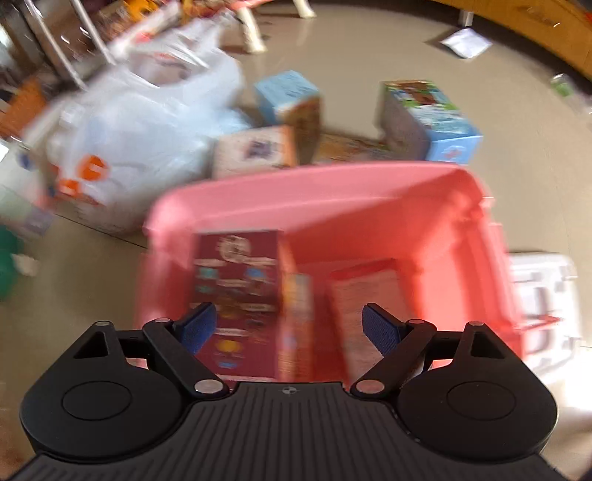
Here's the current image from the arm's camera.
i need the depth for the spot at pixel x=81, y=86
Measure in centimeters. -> 63.2 cm
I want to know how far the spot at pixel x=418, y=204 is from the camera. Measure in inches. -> 8.8 in
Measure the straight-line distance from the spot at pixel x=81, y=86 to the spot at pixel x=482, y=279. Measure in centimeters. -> 113.5 cm
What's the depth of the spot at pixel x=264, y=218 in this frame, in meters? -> 0.244 m
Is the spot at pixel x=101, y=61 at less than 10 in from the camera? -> no
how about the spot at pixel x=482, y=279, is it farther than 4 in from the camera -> yes
